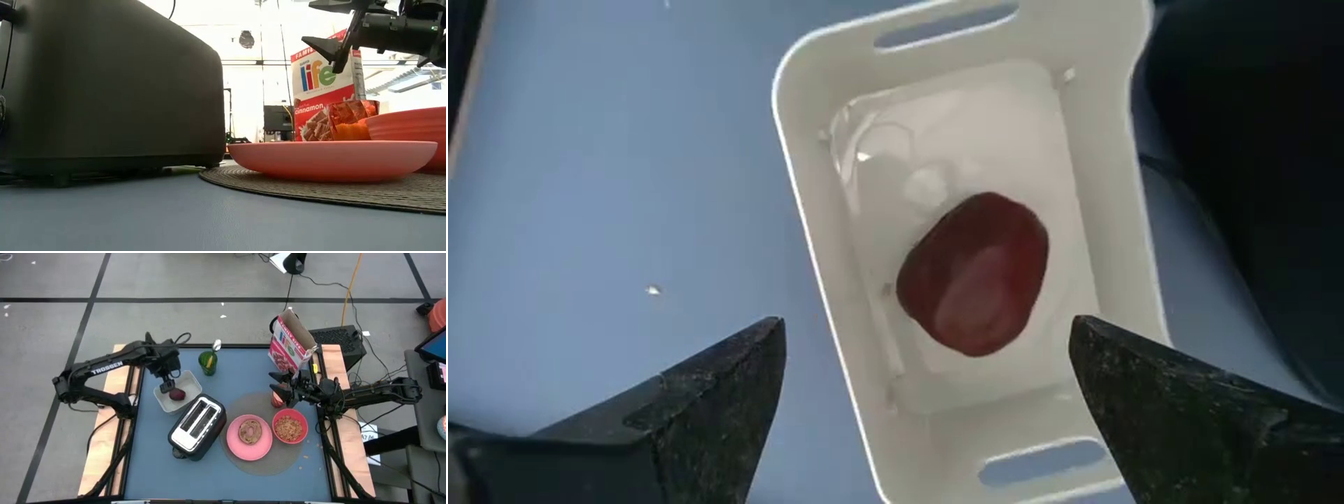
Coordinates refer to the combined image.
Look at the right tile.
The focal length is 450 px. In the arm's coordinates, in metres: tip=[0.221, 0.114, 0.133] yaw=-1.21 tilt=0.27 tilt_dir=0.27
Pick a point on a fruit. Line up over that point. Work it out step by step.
Fruit: pixel (975, 274)
Where the gripper would land: (919, 281)
Gap right in the picture: about 0.024 m
Gap up in the picture: about 0.005 m
Picture right, in the arm's axes = (cos(yaw), sin(yaw)) = (cos(-1.21), sin(-1.21)) = (0.353, -0.936)
Picture up, in the arm's axes = (-sin(yaw), cos(yaw)) = (0.936, 0.353)
Move = gap right * picture right + gap up * picture up = 0.024 * (0.353, -0.936) + 0.005 * (0.936, 0.353) = (0.013, -0.021) m
New position = tip + move = (0.221, 0.114) + (0.013, -0.021) = (0.234, 0.093) m
Distance to move = sqrt(0.013^2 + (-0.021)^2) = 0.025 m
Already lined up (within 0.02 m)? 0.025 >= 0.02, so no
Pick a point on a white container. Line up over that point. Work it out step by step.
White container: pixel (816, 96)
Where the gripper would land: (919, 281)
Gap right in the picture: about -0.044 m
Gap up in the picture: about 0.081 m
Picture right, in the arm's axes = (cos(yaw), sin(yaw)) = (cos(-1.21), sin(-1.21)) = (0.353, -0.936)
Picture up, in the arm's axes = (-sin(yaw), cos(yaw)) = (0.936, 0.353)
Move = gap right * picture right + gap up * picture up = -0.044 * (0.353, -0.936) + 0.081 * (0.936, 0.353) = (0.060, 0.070) m
New position = tip + move = (0.221, 0.114) + (0.060, 0.070) = (0.281, 0.184) m
Distance to move = sqrt(0.060^2 + 0.070^2) = 0.092 m
Already lined up (within 0.02 m)? 0.092 >= 0.02, so no
